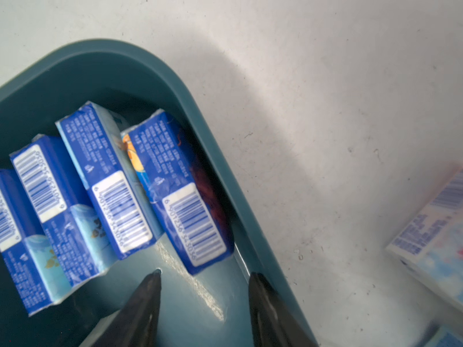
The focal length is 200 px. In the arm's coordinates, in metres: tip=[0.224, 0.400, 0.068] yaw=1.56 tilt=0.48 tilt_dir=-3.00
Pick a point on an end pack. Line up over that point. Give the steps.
End pack: at (189, 204)
Going straight down, the gripper lands at: (212, 247)
Gap right in the image ~ -0.008 m
Gap up in the image ~ 0.036 m
Image right, in the arm's axes = (cos(yaw), sin(yaw)) = (cos(1.56), sin(1.56)) = (0.011, 1.000)
Image up, in the arm's axes = (-sin(yaw), cos(yaw)) = (-1.000, 0.011)
Move = gap right * image right + gap up * image up = -0.008 * (0.011, 1.000) + 0.036 * (-1.000, 0.011) = (-0.036, -0.008) m
Target = tip + move = (0.224, 0.400) + (-0.036, -0.008) = (0.188, 0.392) m
Length of the move = sqrt((-0.036)**2 + (-0.008)**2) = 0.037 m
Lined up before the move (within 0.02 m)? 0.037 >= 0.02, so no
